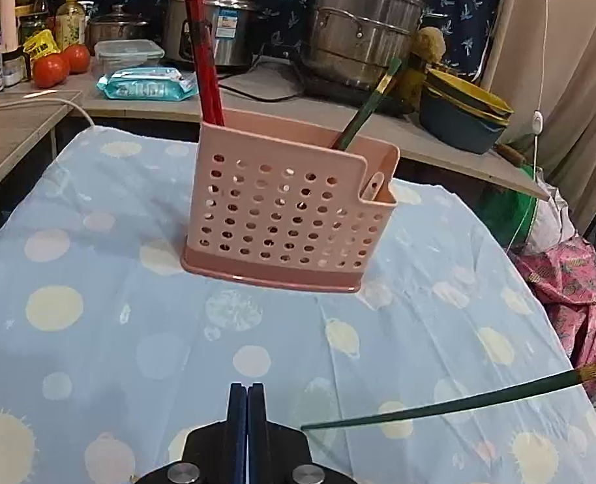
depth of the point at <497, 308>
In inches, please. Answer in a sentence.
Relative to the camera, the point at <497, 308> sits at a depth of 18.3in.

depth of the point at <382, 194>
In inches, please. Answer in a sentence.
Relative to the camera, the point at <382, 194> sits at a depth of 15.7in.

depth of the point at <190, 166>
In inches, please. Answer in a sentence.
Relative to the camera, the point at <190, 166> sits at a depth of 21.1in.

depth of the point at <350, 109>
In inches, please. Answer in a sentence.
Relative to the camera, the point at <350, 109> sits at a depth of 35.7in.

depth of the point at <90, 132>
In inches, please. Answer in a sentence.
Relative to the camera, the point at <90, 132> sits at a depth of 22.8in.

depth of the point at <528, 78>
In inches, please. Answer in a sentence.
Relative to the camera, the point at <528, 78> sits at a depth of 43.5in.

